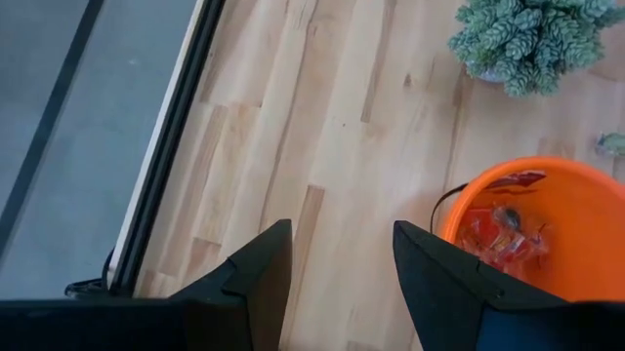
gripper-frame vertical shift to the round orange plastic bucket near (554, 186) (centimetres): down: 5
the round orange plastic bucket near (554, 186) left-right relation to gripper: right
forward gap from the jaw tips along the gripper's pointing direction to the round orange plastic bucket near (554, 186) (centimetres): 17
